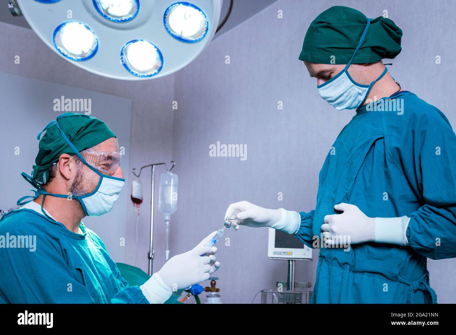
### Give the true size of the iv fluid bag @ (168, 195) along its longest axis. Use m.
Along its longest axis, the iv fluid bag @ (168, 195) measures 0.31m.

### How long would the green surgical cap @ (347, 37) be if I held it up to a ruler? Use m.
The actual length of the green surgical cap @ (347, 37) is close to 0.29m.

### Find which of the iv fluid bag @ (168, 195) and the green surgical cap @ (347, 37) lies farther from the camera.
Comparing how far the iv fluid bag @ (168, 195) and the green surgical cap @ (347, 37) are from the camera, the farther is the iv fluid bag.

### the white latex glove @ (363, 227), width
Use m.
The width across the white latex glove @ (363, 227) works out to 0.08m.

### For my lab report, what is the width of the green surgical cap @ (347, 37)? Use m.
The physical width of the green surgical cap @ (347, 37) comes out to 0.17m.

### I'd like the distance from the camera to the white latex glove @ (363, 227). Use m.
Seen from the camera, the white latex glove @ (363, 227) lies at a depth of 1.76m.

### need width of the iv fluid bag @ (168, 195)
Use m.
Measured across, the iv fluid bag @ (168, 195) comes to 0.11m.

